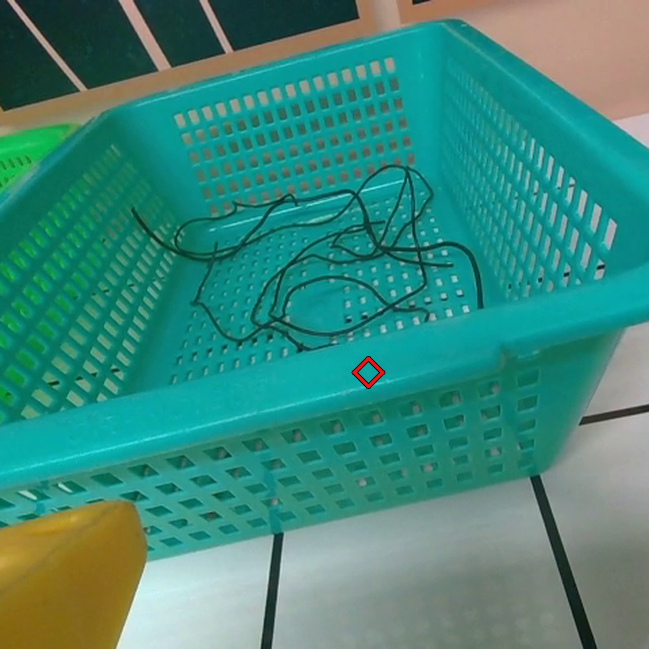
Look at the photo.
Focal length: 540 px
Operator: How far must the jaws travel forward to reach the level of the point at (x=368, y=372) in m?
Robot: 0.024 m from the fingertips.
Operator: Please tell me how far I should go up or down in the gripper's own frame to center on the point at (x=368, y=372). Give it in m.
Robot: About 0.017 m up.
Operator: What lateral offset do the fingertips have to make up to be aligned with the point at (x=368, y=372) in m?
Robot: 0.007 m left, more or less.
